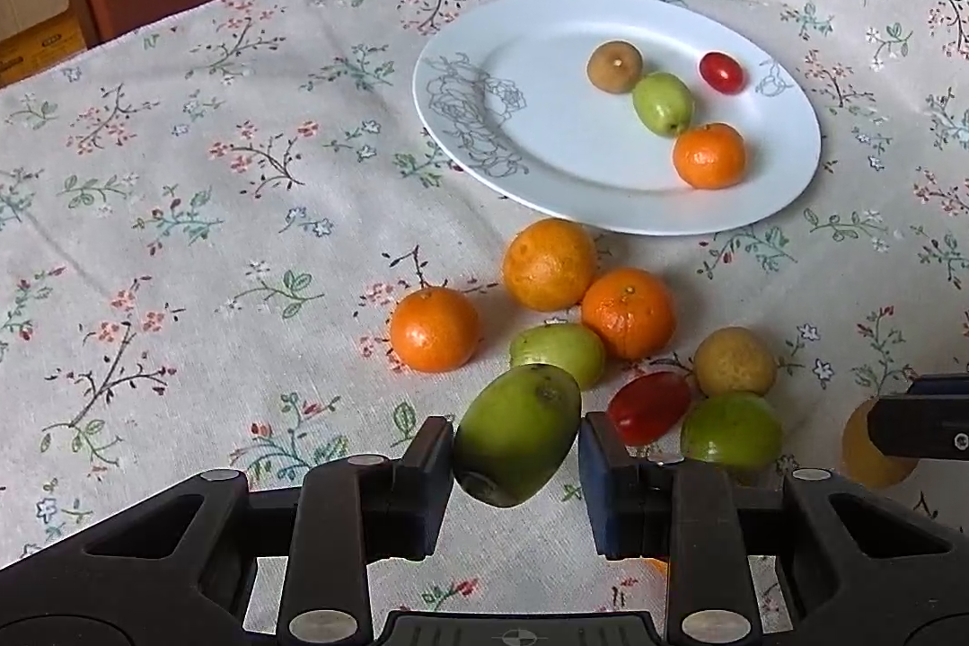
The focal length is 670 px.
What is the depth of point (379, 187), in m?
0.283
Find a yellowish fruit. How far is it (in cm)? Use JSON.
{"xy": [732, 360], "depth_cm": 21.5}
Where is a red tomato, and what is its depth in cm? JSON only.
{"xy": [652, 401], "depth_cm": 20.9}
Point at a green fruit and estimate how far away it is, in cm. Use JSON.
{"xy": [517, 429], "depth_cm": 14.5}
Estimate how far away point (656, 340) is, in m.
0.226
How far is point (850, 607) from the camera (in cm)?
5.8
